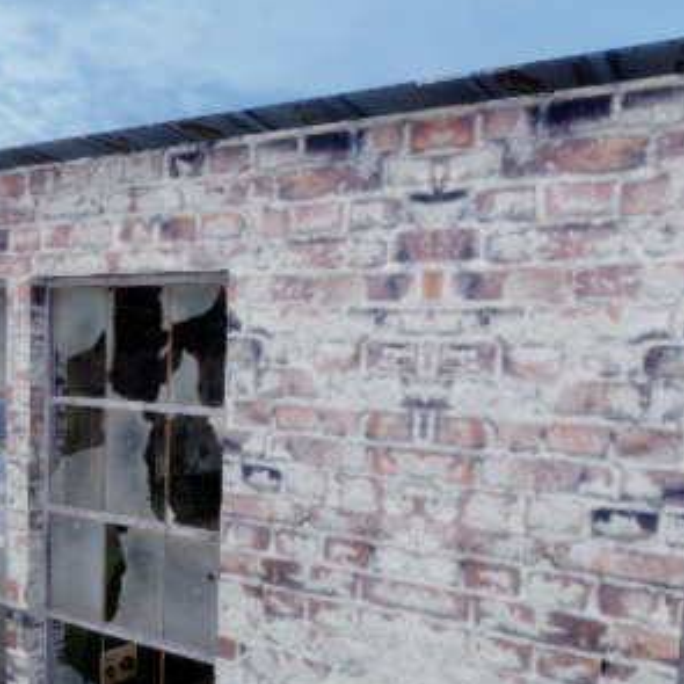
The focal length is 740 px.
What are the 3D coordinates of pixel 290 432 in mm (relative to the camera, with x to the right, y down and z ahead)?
(-272, 516, 4081)

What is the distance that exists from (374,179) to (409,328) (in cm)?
77

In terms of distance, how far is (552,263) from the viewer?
11.1ft

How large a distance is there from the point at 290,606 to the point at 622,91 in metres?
3.00

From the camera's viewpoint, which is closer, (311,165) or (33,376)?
(311,165)

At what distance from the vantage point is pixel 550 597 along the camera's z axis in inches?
127

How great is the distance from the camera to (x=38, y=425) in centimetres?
530

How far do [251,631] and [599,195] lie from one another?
2.94 metres

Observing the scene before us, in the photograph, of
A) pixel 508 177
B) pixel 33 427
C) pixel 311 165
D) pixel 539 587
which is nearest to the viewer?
pixel 539 587

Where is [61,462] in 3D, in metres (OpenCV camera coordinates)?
(-2.02, 0.91, 5.45)

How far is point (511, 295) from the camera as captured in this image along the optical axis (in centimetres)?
349

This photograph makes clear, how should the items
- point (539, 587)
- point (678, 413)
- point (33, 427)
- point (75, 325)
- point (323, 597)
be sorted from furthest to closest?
point (75, 325), point (33, 427), point (323, 597), point (539, 587), point (678, 413)

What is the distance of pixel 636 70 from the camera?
3.21 m

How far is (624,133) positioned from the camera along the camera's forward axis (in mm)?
3291

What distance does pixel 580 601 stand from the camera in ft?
10.4

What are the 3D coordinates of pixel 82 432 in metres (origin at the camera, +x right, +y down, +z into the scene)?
(-5.66, 2.09, 16.58)

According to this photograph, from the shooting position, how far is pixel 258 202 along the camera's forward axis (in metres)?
4.31

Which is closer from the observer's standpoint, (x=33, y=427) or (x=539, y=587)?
(x=539, y=587)

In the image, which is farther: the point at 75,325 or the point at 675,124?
the point at 75,325

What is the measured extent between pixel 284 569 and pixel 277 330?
1328 mm

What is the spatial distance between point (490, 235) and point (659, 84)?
91 cm

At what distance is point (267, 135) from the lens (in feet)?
14.2

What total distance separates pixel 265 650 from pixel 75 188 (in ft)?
10.4
